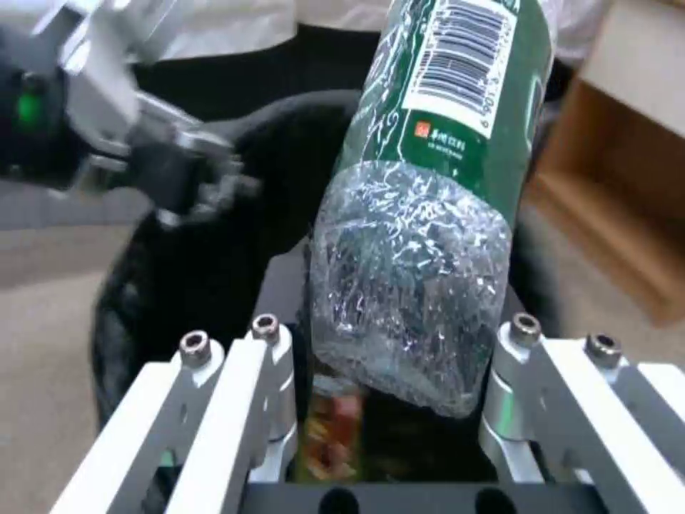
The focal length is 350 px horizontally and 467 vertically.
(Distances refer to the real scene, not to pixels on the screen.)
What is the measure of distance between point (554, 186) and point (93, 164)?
105.3 cm

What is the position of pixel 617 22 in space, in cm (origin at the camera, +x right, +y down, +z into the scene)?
(60.3, -38.8, 76.1)

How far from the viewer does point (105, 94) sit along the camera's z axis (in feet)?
0.516

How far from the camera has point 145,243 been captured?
200 mm

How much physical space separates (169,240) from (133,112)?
0.059 metres

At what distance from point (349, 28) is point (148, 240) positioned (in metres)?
0.508

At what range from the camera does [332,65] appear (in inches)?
25.10

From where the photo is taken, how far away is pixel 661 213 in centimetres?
91.4

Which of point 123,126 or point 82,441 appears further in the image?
point 82,441

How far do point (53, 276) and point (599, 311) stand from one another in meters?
1.071

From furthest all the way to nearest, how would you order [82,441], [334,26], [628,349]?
[628,349] → [334,26] → [82,441]

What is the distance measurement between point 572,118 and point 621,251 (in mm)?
278

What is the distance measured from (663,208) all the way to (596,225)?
248 millimetres

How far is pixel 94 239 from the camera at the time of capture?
65.1 cm

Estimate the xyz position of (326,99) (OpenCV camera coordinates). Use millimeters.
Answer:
(-12, -84, 247)

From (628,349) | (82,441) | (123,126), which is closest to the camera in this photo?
(123,126)

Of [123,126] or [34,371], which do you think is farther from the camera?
[34,371]

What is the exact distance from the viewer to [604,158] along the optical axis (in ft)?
3.348

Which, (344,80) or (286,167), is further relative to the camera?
(344,80)

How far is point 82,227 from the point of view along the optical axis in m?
0.663

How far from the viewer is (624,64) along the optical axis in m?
0.759

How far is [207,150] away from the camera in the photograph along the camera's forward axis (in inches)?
7.82

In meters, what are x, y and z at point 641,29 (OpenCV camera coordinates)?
(0.623, -0.357, 0.724)
